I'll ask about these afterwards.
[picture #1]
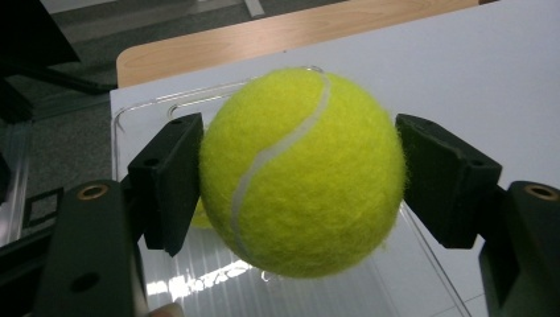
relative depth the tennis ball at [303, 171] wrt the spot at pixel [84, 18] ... -136.8 cm
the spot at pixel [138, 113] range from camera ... 20.8 cm
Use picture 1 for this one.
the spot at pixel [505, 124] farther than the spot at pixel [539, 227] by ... 22.4 cm
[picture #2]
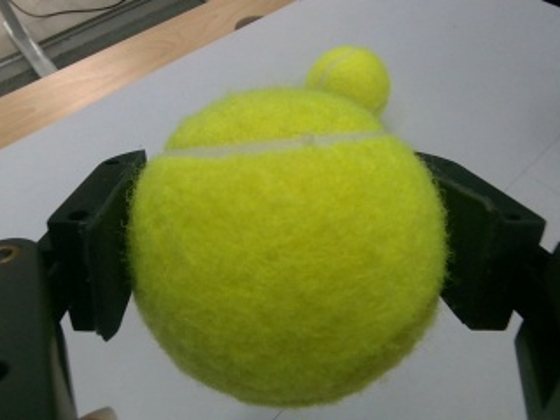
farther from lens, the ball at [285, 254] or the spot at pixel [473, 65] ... the spot at pixel [473, 65]
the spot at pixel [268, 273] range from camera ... 6.6 cm
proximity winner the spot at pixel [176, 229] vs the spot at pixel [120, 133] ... the spot at pixel [176, 229]
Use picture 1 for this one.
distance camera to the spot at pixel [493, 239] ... 7.3 cm
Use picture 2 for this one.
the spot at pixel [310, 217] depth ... 6.8 cm
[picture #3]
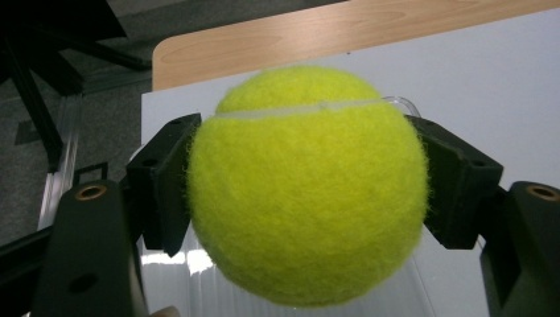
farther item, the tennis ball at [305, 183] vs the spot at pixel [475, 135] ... the spot at pixel [475, 135]
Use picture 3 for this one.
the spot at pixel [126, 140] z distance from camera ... 106.0 cm
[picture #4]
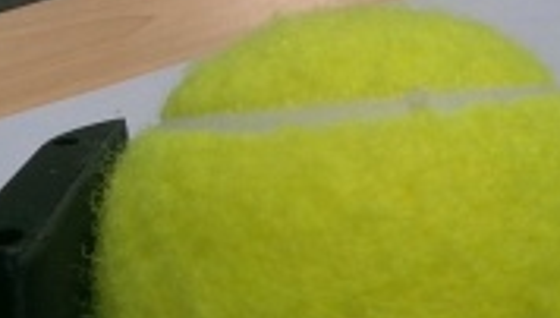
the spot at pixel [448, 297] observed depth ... 6.4 cm
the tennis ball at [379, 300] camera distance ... 6.4 cm
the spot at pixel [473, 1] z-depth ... 33.0 cm
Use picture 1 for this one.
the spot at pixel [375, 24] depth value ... 40.8 cm
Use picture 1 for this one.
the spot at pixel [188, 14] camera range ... 147.2 cm
